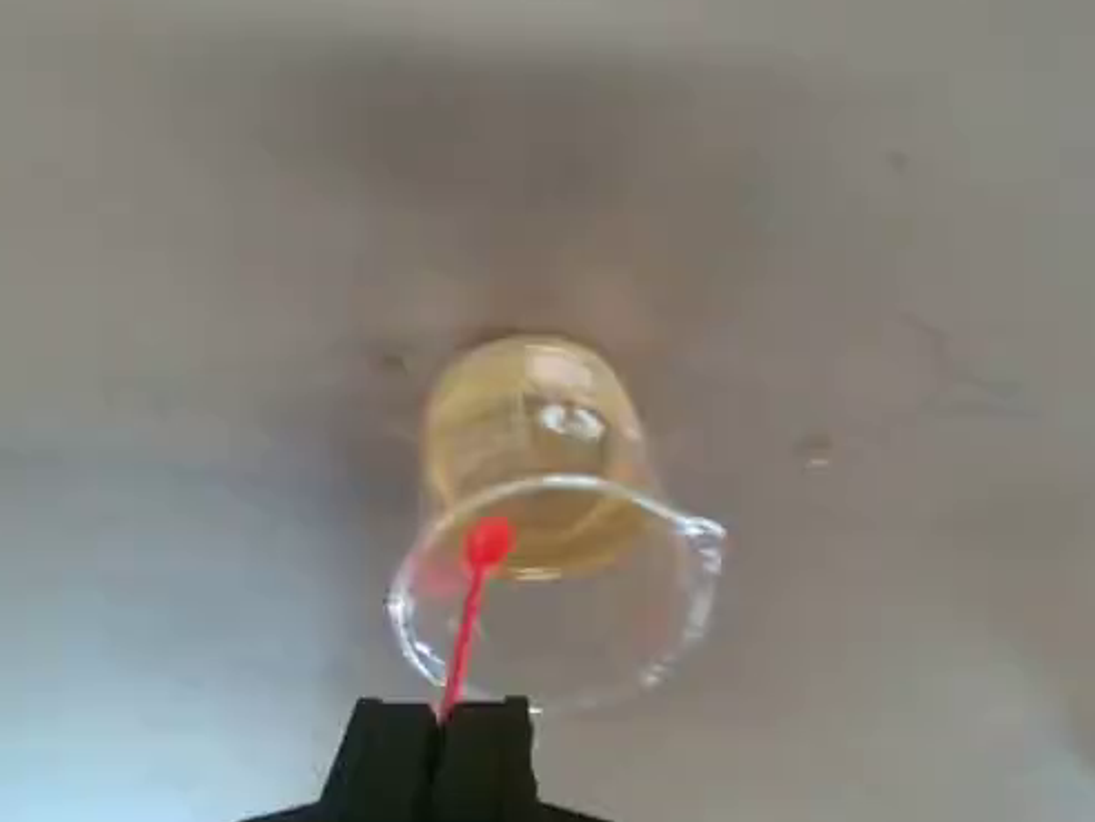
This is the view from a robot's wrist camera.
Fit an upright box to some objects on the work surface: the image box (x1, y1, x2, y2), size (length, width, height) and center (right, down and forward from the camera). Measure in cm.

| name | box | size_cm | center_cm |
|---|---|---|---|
| clear plastic beaker | [387, 336, 726, 713] | [8.0, 7.7, 9.2] | [0.0, 2.6, 25.1] |

